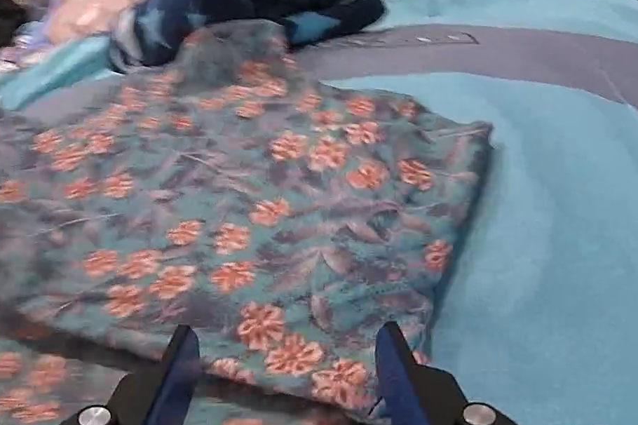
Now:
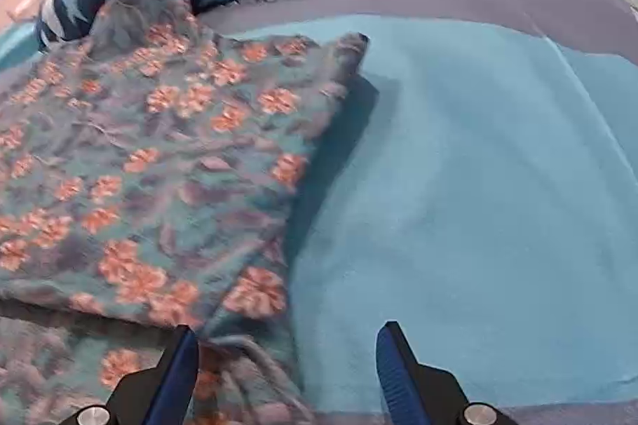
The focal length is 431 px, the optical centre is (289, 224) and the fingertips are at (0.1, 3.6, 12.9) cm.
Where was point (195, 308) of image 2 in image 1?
[364, 389]
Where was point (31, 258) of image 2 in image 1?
[147, 307]
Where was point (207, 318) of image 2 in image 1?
[377, 400]
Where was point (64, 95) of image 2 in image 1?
[151, 125]
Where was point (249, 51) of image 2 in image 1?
[354, 103]
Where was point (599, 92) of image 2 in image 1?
out of view
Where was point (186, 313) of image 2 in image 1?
[354, 393]
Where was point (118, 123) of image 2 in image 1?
[236, 165]
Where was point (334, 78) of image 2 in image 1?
[470, 166]
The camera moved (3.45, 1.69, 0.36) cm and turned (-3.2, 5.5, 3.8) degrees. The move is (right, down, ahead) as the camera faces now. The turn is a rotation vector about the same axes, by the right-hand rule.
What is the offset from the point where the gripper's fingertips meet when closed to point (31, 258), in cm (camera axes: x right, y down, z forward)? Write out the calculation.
In image 1: (147, 307)
Lens distortion: too large to triangulate
Depth by eye: about 18.5 cm
Right of the camera: about -12.7 cm
Down from the camera: about 1.7 cm
From the fingertips = (right, down, depth) - fingertips = (-12.7, 1.7, 18.5) - (0.1, 3.6, 12.9) = (-12.8, -1.9, 5.6) cm
If I closed now, would that point be between the fingertips? no
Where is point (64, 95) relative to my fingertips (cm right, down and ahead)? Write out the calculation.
In image 1: (151, 125)
Lens distortion: too large to triangulate
Depth by eye: about 28.3 cm
Right of the camera: about -16.9 cm
Down from the camera: about -9.8 cm
From the fingertips = (right, down, depth) - fingertips = (-16.9, -9.8, 28.3) - (0.1, 3.6, 12.9) = (-17.0, -13.4, 15.4) cm
If I closed now, would that point be between the fingertips? no
